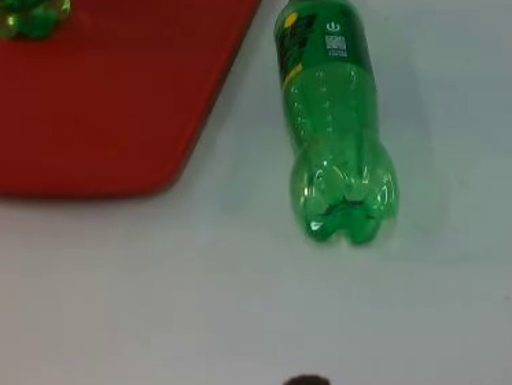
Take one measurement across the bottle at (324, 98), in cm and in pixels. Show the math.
Real span ≈ 5.5 cm
Endpoints: (284, 103), (374, 94)
Apparent span = √((374 - 284)² + (103 - 94)²) = 90 px
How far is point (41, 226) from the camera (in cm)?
49.9
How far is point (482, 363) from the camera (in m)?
0.436
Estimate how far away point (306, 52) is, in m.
0.510
